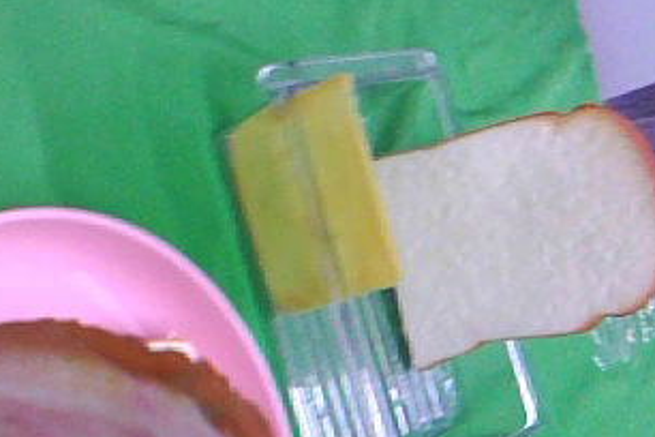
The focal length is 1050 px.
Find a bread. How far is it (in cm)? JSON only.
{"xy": [531, 223], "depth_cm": 49.3}
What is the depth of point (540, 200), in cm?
48.9
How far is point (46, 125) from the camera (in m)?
0.403
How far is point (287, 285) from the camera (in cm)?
46.1
